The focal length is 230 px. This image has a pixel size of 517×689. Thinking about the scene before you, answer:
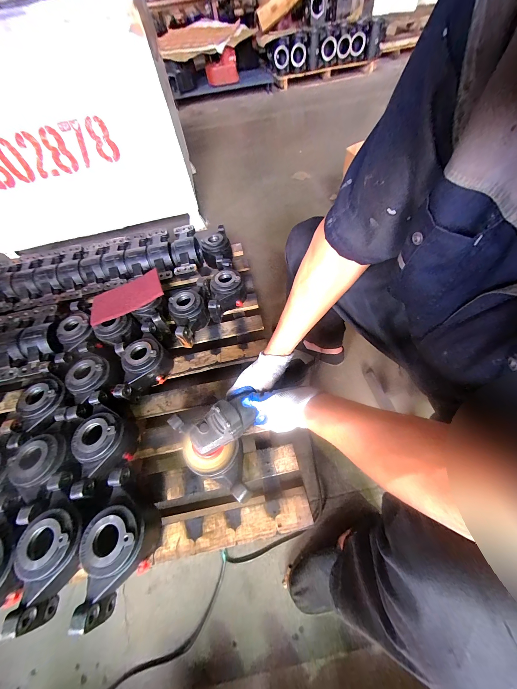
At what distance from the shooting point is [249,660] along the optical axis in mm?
456

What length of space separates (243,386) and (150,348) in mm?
320

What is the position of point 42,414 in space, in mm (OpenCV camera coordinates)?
(-528, 172, 573)

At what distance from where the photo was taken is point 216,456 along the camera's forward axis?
18.00 inches

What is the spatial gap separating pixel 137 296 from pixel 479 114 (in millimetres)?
769

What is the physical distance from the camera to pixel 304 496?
20.00 inches

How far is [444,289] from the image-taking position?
252 millimetres

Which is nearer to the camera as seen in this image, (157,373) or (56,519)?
(56,519)

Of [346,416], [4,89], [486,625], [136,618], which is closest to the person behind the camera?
[486,625]

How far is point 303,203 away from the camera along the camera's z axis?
56.87 inches

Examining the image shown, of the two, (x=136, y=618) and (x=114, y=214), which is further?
(x=114, y=214)

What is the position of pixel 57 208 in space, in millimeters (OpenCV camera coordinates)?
(-909, -617, 1061)

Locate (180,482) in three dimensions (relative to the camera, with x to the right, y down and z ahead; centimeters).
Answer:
(-17.8, 31.4, 53.5)

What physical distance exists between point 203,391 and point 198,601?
0.448m

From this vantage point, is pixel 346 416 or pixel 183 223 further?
pixel 183 223

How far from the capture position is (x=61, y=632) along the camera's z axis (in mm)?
495

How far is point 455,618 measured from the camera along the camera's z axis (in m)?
0.149

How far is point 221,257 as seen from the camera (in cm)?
85.8

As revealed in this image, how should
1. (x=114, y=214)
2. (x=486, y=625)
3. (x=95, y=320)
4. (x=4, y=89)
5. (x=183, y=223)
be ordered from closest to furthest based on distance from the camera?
1. (x=486, y=625)
2. (x=95, y=320)
3. (x=4, y=89)
4. (x=114, y=214)
5. (x=183, y=223)

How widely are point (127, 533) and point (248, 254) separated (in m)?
1.027

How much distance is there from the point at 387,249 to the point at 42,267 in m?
1.147

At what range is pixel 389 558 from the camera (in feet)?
0.615

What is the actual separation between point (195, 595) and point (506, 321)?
73.0cm
